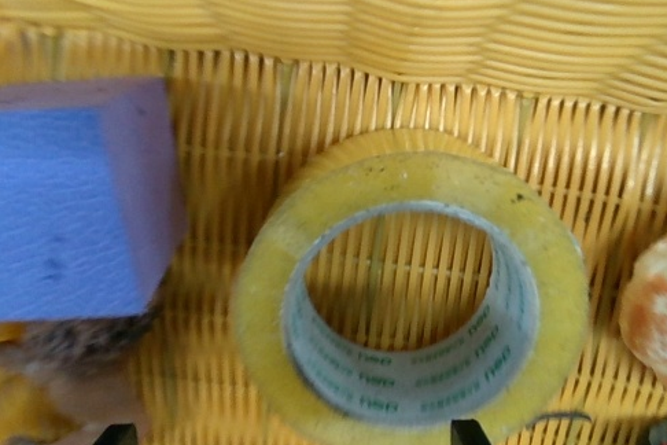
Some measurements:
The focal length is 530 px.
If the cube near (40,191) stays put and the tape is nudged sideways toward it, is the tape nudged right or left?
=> left
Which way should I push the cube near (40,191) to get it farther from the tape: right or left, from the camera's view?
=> left
